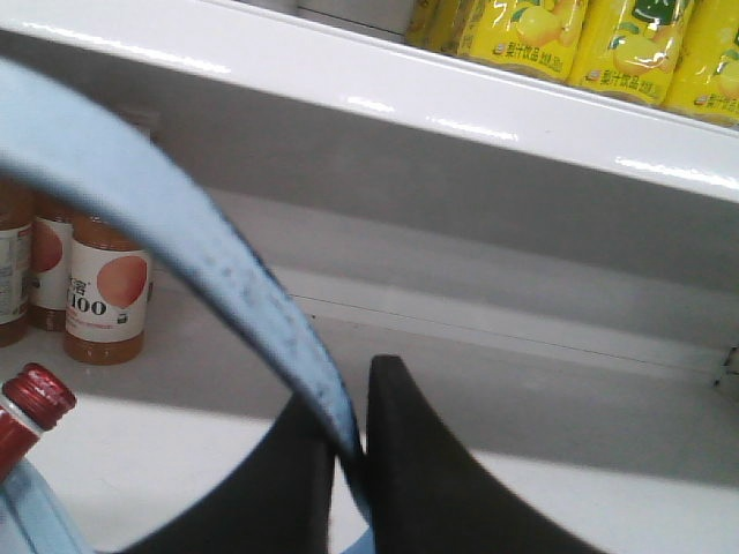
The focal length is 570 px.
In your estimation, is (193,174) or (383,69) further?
(193,174)

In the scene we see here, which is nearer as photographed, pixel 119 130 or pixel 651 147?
pixel 119 130

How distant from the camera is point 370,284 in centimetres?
66.4

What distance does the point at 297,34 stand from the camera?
0.786 ft

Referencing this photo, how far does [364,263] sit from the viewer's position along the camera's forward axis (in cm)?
65.4

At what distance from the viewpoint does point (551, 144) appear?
0.261m

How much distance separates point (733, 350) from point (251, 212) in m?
0.635

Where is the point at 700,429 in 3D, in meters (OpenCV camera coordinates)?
(0.386, 0.199, 0.644)

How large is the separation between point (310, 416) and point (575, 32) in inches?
12.16

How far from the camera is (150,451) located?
15.85 inches

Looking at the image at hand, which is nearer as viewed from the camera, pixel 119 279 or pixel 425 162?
pixel 119 279

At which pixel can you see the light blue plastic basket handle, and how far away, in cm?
(173, 219), 7.6 cm

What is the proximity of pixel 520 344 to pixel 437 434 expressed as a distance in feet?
2.140

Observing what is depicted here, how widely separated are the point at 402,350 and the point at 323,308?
105 mm

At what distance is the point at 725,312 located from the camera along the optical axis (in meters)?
0.714

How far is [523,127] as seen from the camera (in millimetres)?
258

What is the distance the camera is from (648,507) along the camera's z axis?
1.613 ft

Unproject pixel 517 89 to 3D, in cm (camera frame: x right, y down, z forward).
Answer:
(7.2, -7.3, 25.5)
